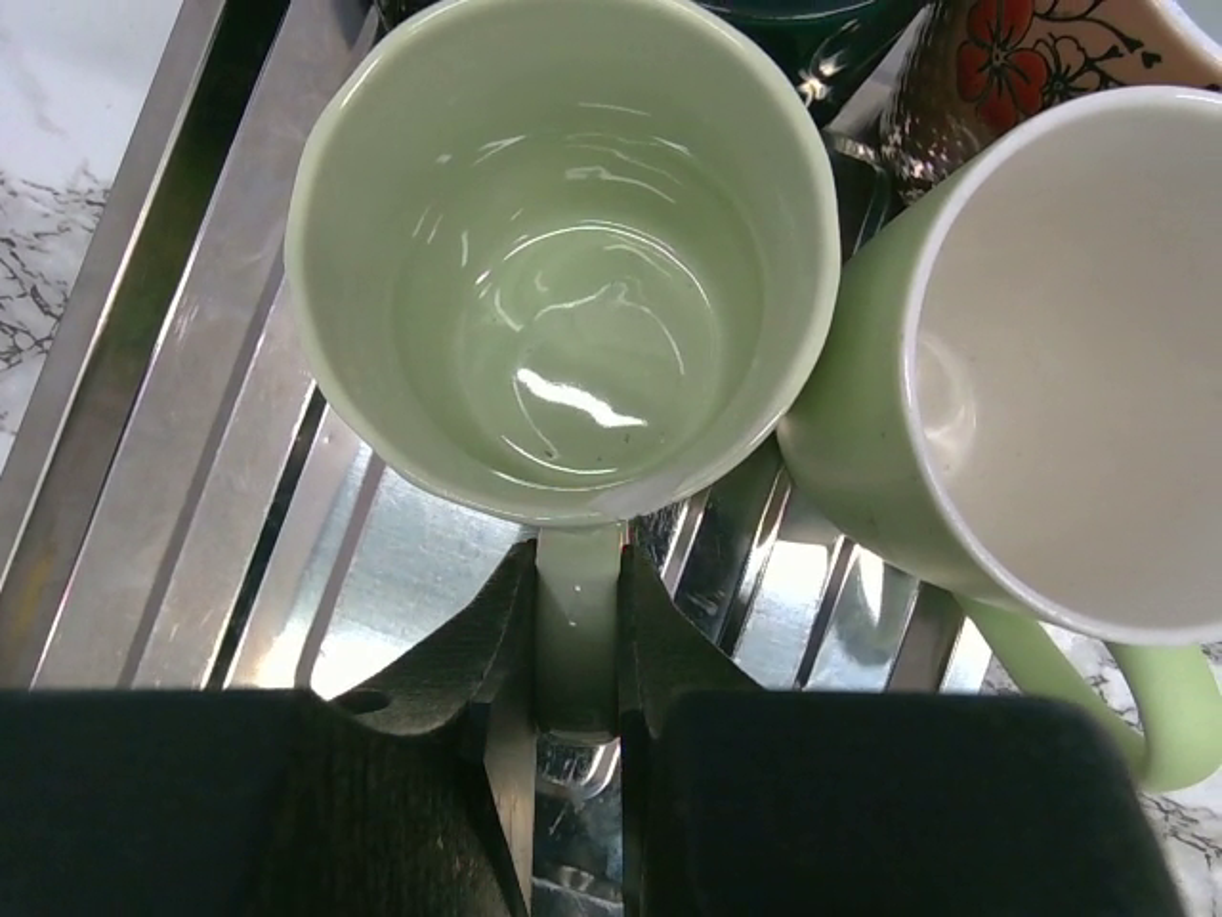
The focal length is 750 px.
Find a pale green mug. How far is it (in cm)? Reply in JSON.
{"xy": [562, 249], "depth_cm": 16.0}
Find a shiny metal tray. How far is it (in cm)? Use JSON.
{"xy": [205, 533], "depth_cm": 20.1}
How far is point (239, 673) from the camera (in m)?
0.201
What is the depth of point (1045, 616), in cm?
11.1
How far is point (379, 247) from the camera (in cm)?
13.3
